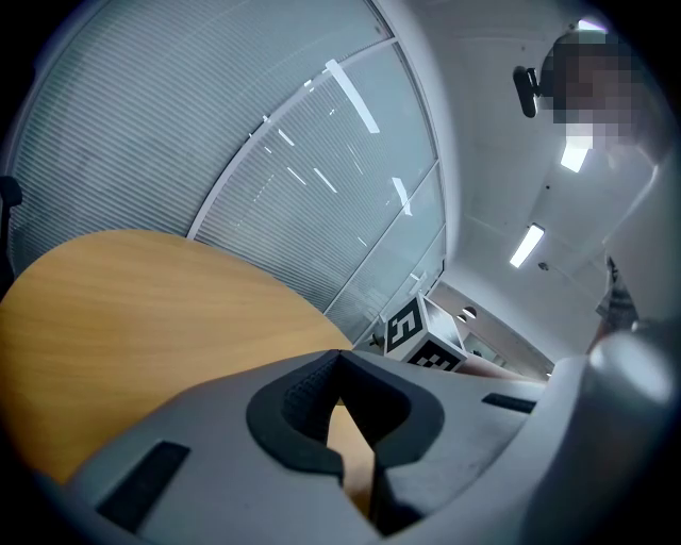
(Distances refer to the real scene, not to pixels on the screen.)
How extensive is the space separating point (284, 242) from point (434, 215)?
1764mm

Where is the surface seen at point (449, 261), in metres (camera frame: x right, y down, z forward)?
(2.420, -0.279, 3.129)

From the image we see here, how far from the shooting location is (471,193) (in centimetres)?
211.4

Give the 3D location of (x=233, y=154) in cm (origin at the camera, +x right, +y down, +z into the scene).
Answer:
(-41.8, -47.3, 48.2)

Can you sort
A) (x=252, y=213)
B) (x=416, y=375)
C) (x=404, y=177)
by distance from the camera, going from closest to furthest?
(x=416, y=375) → (x=252, y=213) → (x=404, y=177)

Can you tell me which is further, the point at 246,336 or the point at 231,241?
the point at 231,241

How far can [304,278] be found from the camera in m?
1.06

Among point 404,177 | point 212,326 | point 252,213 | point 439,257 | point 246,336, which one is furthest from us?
point 439,257

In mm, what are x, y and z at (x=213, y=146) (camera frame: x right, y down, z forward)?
(-476, -483, 417)

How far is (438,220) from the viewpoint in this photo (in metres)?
1.85

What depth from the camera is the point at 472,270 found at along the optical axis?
9.999 feet

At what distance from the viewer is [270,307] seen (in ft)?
1.80

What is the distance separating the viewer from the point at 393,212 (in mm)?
1239

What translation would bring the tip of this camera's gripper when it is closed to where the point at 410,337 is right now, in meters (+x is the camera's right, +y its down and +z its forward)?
(0.061, 0.009, 0.034)

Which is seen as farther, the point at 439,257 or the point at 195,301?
the point at 439,257

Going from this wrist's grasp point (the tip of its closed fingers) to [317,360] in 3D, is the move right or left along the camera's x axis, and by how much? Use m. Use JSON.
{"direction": "left", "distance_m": 0.021}

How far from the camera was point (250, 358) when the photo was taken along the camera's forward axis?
30.6cm

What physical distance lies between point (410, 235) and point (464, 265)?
8.755 ft

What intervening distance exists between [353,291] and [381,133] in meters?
1.25

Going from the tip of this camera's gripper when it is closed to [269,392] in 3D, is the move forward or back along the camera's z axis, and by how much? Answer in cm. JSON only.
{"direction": "back", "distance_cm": 5.3}

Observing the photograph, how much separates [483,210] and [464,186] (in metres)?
0.93

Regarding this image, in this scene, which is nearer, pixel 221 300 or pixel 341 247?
pixel 221 300

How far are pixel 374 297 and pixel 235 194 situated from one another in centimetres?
161.3

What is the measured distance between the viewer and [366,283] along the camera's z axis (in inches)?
61.19

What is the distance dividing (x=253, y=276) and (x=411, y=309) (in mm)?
669

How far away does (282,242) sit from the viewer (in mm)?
836

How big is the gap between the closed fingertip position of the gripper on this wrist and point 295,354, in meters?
0.38
